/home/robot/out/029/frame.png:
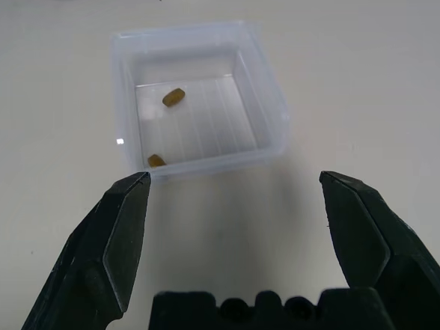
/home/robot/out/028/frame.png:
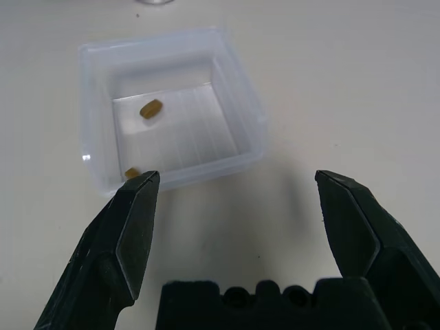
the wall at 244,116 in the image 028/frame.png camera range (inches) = 7.4
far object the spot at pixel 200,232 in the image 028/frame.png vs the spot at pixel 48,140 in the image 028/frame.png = spot at pixel 48,140 in the image 028/frame.png
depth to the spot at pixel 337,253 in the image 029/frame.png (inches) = 4.3
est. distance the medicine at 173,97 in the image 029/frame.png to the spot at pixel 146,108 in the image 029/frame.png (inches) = 0.8
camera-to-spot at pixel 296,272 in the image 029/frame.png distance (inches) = 6.4
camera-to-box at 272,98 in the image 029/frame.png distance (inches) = 8.4
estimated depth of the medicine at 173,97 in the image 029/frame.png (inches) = 8.3
